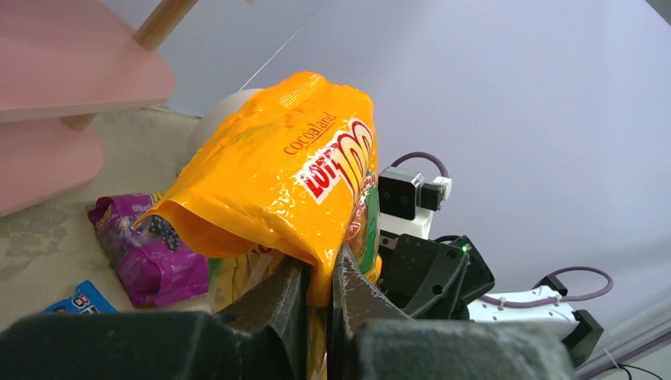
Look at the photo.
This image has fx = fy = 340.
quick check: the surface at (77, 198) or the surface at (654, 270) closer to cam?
The surface at (77, 198), it seems.
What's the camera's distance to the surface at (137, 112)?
Estimated at 692 mm.
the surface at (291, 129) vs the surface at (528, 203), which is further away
The more distant is the surface at (528, 203).
